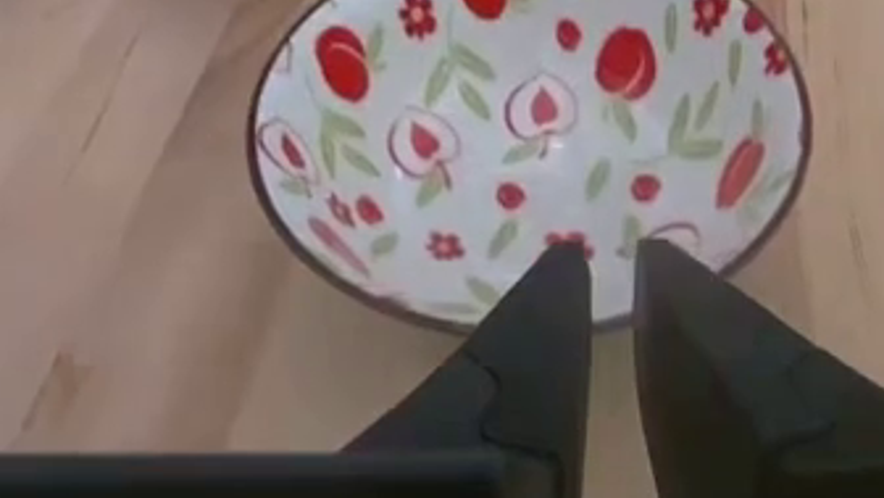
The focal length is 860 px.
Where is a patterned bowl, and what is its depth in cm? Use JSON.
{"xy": [532, 93], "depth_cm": 23.7}
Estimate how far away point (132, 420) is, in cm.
19.8
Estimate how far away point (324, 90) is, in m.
0.208
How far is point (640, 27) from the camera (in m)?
0.223
